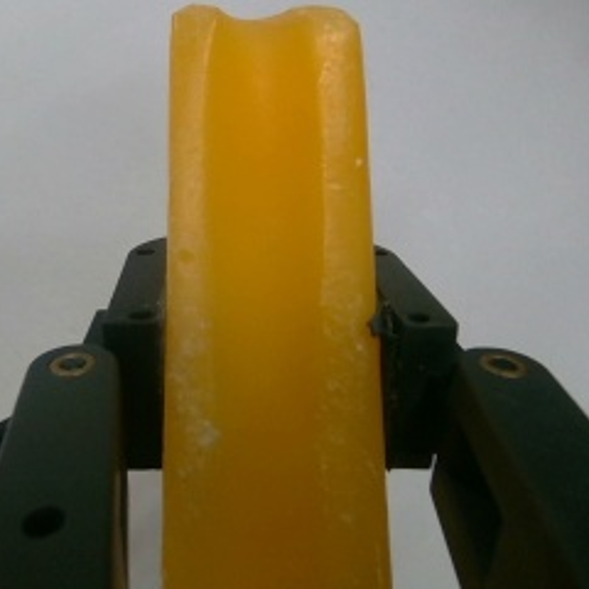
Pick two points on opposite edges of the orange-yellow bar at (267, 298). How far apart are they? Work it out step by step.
Real size ≈ 3.2 cm
Edge pixels: (168, 298), (374, 298)
Size in the image = 374 - 168 = 206 px
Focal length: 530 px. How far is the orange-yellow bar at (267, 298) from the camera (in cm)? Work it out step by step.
Depth = focal length × real size / size in the image = 530 × 3.2 / 206 = 8.2 cm
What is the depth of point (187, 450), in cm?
7.7
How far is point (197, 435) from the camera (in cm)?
7.8
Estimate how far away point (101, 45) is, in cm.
22.0
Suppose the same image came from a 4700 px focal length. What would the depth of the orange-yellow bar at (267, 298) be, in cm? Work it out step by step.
Depth = focal length × real size / size in the image = 4700 × 3.2 / 206 = 73.0 cm
